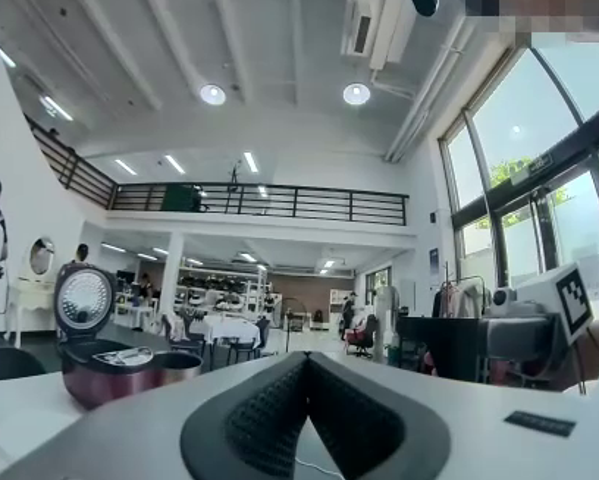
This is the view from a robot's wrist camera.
Question: How far apart are the spot at pixel <353, 200> and the spot at pixel <244, 102> in real space, point to point? Reply in plain English.
Answer: Roughly 4.11 m.

Question: How far are the spot at pixel <184, 333> and the spot at pixel <486, 210> from each other? Reply in plain English.
Answer: It comes to 5.09 m.

Question: If you measured straight from the spot at pixel <470, 304> to the spot at pixel <316, 78> with a ruler, what would you get? Reply in plain English.
Answer: They're about 5.57 m apart.

Question: the depth at the spot at pixel <316, 78>? Reply in plain English.
Answer: Maybe 4.67 m.

Question: Estimate the camera's range to the spot at pixel <244, 102>. Reply in plain English.
Answer: Depth: 5.60 m.

Question: How far away from the viewer does the spot at pixel <353, 200> sit? Reply in plain English.
Answer: Roughly 5.21 m from the viewpoint.

Question: If I'm looking through this camera, how far away is the spot at pixel <486, 210>? Reply in plain English.
Answer: The camera is 2.85 m from the spot at pixel <486, 210>.

Question: The spot at pixel <184, 333> and the spot at pixel <470, 304>: which one is nearer to the camera? Reply in plain English.
Answer: The spot at pixel <470, 304> is closest.

